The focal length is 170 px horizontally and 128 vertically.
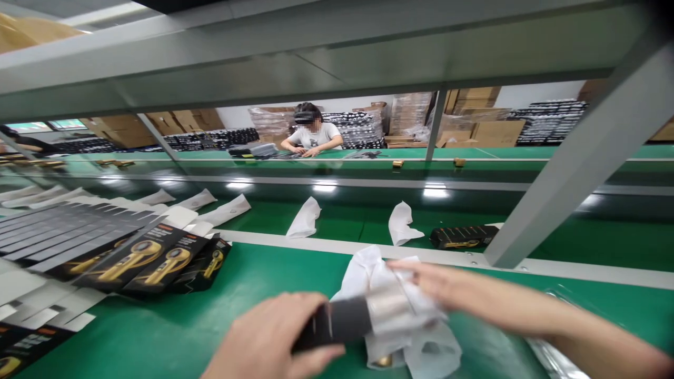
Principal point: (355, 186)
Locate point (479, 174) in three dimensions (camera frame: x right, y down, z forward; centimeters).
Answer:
(65.0, -8.4, 87.3)

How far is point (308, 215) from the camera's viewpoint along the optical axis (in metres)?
0.464

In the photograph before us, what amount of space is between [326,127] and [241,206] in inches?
44.16

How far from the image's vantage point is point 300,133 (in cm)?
142.6

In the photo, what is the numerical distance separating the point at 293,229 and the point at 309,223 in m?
0.042

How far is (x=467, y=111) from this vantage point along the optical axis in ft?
11.301

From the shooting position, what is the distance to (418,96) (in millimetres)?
4477

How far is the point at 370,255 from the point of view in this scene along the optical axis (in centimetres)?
30.8

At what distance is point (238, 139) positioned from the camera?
4.991 meters

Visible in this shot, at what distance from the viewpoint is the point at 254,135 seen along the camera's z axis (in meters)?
5.171

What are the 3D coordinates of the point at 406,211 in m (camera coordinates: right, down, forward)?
(0.139, 0.090, 0.456)

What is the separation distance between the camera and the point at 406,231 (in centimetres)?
39.5

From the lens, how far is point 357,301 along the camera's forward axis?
0.165 m

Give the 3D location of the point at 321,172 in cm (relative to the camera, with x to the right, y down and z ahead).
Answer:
(-35.7, -19.6, 171.8)

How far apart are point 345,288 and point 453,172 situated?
92.5cm
